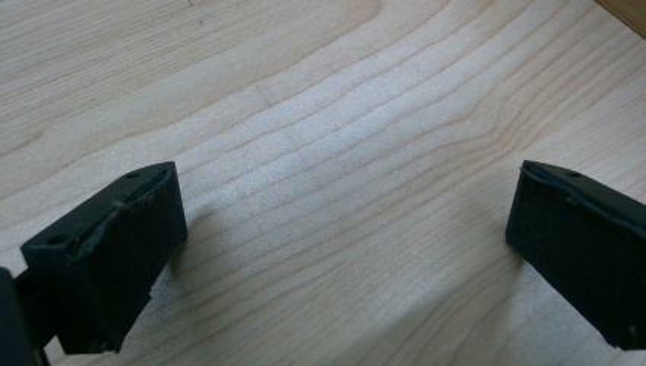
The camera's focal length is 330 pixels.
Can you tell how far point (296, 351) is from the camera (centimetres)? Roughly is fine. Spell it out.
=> Eight centimetres.
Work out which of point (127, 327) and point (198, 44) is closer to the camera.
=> Point (127, 327).
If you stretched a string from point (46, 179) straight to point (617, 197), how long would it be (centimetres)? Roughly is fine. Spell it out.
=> Fifteen centimetres.
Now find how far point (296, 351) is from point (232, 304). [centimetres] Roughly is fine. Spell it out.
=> Two centimetres.
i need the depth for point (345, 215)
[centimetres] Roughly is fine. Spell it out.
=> Ten centimetres.
